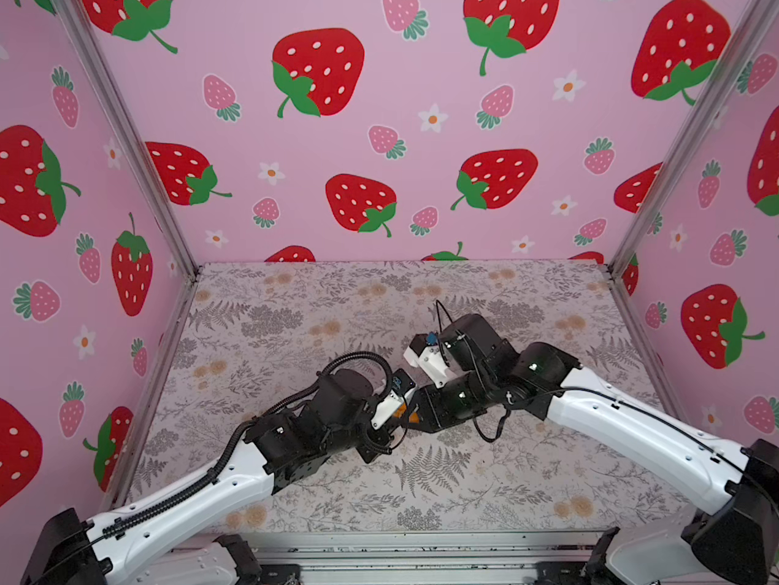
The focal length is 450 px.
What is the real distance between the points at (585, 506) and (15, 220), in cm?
108.0
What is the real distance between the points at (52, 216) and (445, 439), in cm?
82.6
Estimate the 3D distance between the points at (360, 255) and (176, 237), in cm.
48.1
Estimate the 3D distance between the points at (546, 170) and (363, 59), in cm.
48.6
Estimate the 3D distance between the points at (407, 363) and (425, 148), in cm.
54.2
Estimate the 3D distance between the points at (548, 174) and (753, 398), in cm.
61.1
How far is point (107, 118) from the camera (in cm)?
90.2
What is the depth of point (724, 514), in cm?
40.7
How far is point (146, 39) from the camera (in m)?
0.830
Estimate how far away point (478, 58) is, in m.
0.866
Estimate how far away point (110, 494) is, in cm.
90.3
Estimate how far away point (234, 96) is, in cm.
91.7
